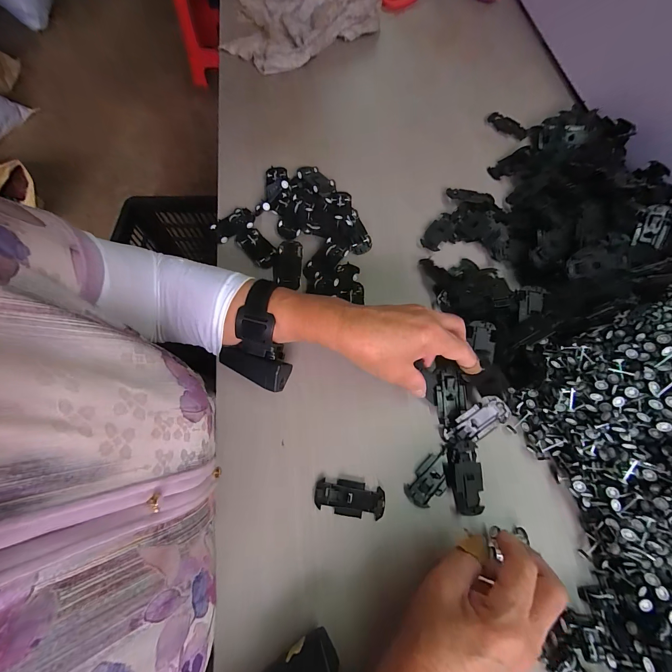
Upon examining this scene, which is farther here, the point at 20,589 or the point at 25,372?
the point at 25,372

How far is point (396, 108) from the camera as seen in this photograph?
540 mm

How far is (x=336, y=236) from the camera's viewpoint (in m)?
0.388

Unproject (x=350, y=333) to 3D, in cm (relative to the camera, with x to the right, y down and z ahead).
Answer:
(1.2, -0.2, 26.4)

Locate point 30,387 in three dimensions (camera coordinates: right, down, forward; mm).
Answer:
(-147, 25, 153)

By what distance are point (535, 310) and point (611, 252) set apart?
0.103m

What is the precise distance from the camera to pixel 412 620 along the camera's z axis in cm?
22.2

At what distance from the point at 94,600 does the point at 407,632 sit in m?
0.195

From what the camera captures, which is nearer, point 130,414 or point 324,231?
point 130,414

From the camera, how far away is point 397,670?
0.212m

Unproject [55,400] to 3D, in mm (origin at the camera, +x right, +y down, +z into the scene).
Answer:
(-142, 33, 161)

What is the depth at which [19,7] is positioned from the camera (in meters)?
1.598

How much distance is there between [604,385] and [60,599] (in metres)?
0.392

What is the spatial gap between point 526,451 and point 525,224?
27.1 centimetres

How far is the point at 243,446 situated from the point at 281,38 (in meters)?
0.624

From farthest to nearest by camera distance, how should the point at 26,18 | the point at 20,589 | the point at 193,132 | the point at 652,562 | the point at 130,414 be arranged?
the point at 26,18, the point at 193,132, the point at 652,562, the point at 130,414, the point at 20,589

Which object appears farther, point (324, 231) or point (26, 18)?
point (26, 18)

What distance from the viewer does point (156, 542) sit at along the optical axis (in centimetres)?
19.1

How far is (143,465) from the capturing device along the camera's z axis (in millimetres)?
194

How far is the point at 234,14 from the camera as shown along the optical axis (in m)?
0.578

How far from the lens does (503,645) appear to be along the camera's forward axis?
194 millimetres

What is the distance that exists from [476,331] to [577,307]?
0.095 meters

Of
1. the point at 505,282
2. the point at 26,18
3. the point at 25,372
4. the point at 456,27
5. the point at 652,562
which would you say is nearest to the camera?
the point at 25,372
